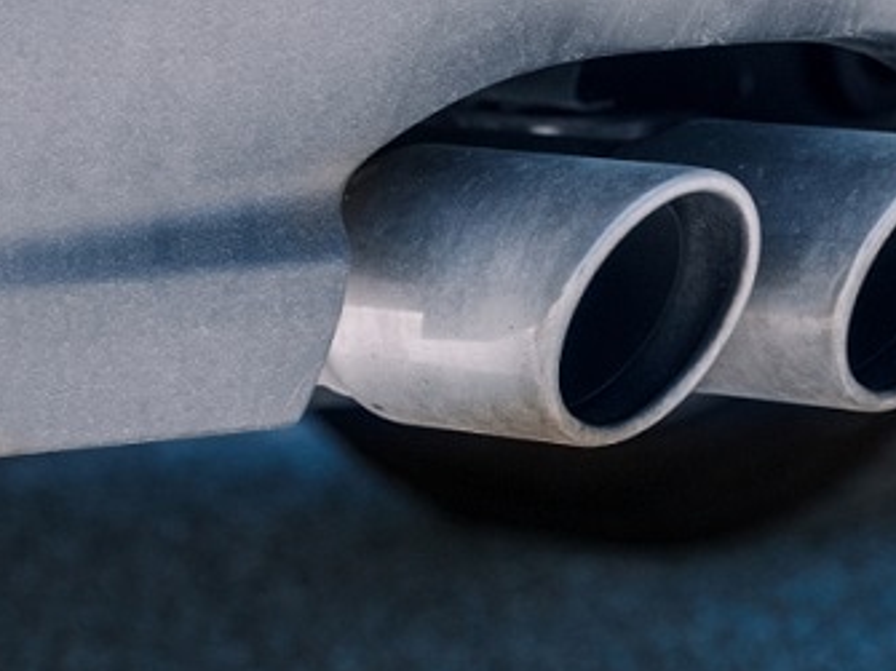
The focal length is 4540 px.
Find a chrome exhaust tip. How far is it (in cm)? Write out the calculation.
Position in the image: (538, 290)
Edges: (346, 300), (752, 279)
Size in pixels = sqrt((752 - 346)^2 + (300 - 279)^2) = 407 px
Real size ≈ 10.6 cm
Depth = focal length * real size / size in pixels = 4540 * 10.6 / 407 = 118.2 cm
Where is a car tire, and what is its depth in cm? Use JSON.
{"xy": [811, 445], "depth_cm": 173.4}
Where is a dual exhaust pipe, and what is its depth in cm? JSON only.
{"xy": [672, 276], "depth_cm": 120.7}
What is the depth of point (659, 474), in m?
1.773
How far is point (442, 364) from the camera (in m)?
1.172
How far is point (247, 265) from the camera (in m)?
1.140
